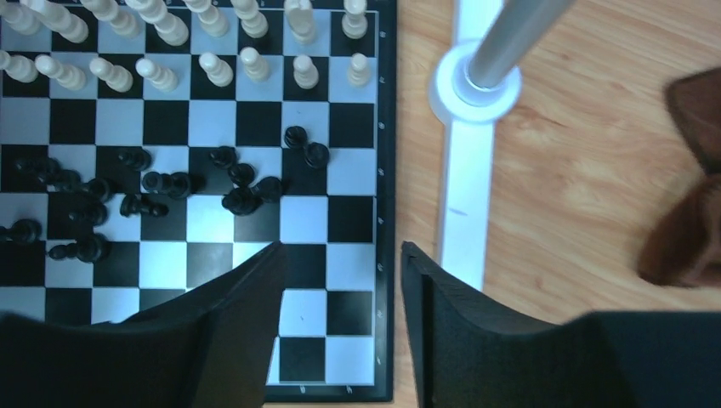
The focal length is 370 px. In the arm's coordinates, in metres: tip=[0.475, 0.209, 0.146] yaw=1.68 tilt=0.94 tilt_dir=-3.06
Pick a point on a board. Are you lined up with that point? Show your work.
Board: pixel (332, 218)
Spot straight below the gripper: (343, 241)
Gap right in the image ≈ -0.008 m
Gap up in the image ≈ 0.015 m
Image right, in the arm's axes = (cos(yaw), sin(yaw)) = (cos(1.68), sin(1.68)) = (-0.109, 0.994)
Image up, in the arm's axes = (-sin(yaw), cos(yaw)) = (-0.994, -0.109)
Move = gap right * image right + gap up * image up = -0.008 * (-0.109, 0.994) + 0.015 * (-0.994, -0.109) = (-0.014, -0.010) m
New position = tip + move = (0.475, 0.209) + (-0.014, -0.010) = (0.461, 0.199) m
Length of the move = sqrt((-0.014)^2 + (-0.010)^2) = 0.017 m
Lined up (within 0.02 m)? 0.017 < 0.02, so yes
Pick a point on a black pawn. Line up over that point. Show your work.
Black pawn: pixel (136, 159)
Spot straight below the gripper: (343, 241)
Gap right in the image ≈ -0.135 m
Gap up in the image ≈ 0.054 m
Image right, in the arm's axes = (cos(yaw), sin(yaw)) = (cos(1.68), sin(1.68)) = (-0.109, 0.994)
Image up, in the arm's axes = (-sin(yaw), cos(yaw)) = (-0.994, -0.109)
Move = gap right * image right + gap up * image up = -0.135 * (-0.109, 0.994) + 0.054 * (-0.994, -0.109) = (-0.039, -0.140) m
New position = tip + move = (0.475, 0.209) + (-0.039, -0.140) = (0.436, 0.069) m
Length of the move = sqrt((-0.039)^2 + (-0.140)^2) = 0.145 m
Already lined up (within 0.02 m)? 0.145 >= 0.02, so no
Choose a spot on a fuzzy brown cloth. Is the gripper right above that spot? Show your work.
Fuzzy brown cloth: pixel (679, 258)
Spot straight below the gripper: (343, 241)
Gap right in the image ≈ 0.232 m
Gap up in the image ≈ -0.013 m
Image right, in the arm's axes = (cos(yaw), sin(yaw)) = (cos(1.68), sin(1.68)) = (-0.109, 0.994)
Image up, in the arm's axes = (-sin(yaw), cos(yaw)) = (-0.994, -0.109)
Move = gap right * image right + gap up * image up = 0.232 * (-0.109, 0.994) + (-0.013) * (-0.994, -0.109) = (-0.012, 0.232) m
New position = tip + move = (0.475, 0.209) + (-0.012, 0.232) = (0.463, 0.441) m
Length of the move = sqrt((-0.012)^2 + 0.232^2) = 0.232 m
Lined up (within 0.02 m)? 0.232 >= 0.02, so no
